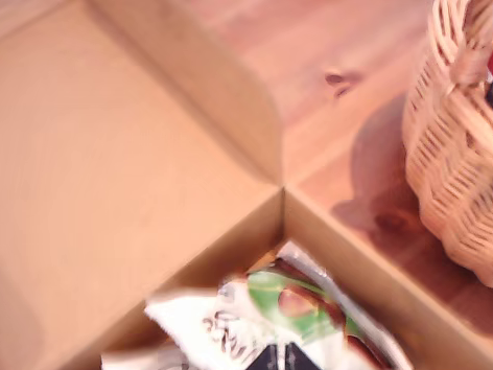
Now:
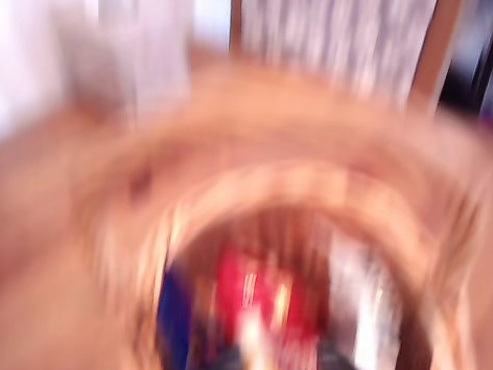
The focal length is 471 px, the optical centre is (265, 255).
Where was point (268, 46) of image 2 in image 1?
out of view
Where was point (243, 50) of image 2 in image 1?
out of view
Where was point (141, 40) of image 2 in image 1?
out of view
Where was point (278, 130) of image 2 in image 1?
out of view
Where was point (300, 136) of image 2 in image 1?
out of view
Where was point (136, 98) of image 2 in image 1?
out of view
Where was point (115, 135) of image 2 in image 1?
out of view
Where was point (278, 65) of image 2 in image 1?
out of view
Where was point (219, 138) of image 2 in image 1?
out of view
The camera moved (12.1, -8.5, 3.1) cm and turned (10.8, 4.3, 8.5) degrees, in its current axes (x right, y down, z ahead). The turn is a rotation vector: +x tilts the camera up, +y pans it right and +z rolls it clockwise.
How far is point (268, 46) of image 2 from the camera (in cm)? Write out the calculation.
In image 1: out of view, so can't triangulate
Estimated depth ≈ 60.6 cm
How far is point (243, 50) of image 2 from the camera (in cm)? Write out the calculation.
In image 1: out of view, so can't triangulate
Estimated depth ≈ 60.3 cm
